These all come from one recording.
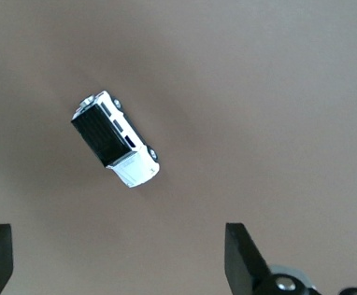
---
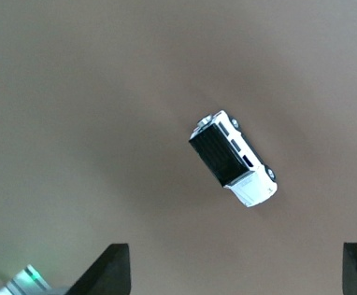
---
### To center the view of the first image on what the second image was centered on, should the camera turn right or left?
left

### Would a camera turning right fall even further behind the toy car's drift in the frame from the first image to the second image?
no

